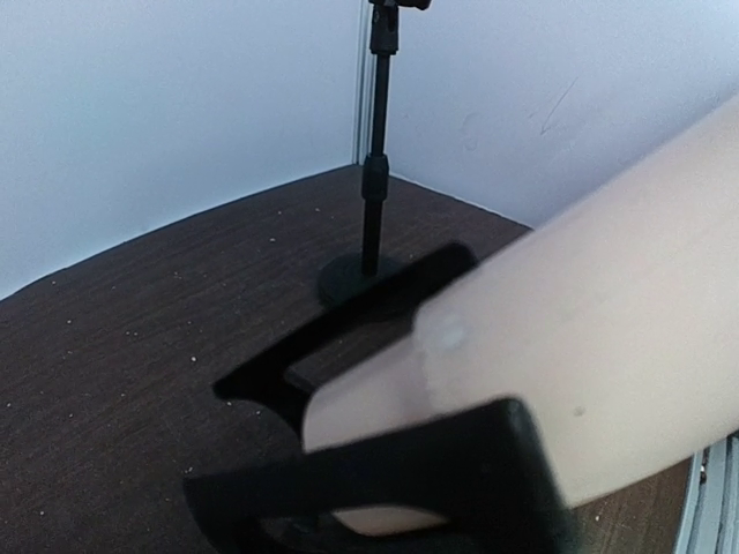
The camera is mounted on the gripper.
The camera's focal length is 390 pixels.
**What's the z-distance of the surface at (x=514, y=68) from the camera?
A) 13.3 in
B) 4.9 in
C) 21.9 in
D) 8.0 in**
C

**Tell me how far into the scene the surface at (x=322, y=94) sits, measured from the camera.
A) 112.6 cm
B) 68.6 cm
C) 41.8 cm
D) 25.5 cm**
B

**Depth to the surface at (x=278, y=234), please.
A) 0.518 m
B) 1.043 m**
A

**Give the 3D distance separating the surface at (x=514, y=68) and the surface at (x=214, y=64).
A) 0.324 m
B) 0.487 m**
B

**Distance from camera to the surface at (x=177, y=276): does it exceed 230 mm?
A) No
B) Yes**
B

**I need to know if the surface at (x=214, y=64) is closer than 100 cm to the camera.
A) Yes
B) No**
A

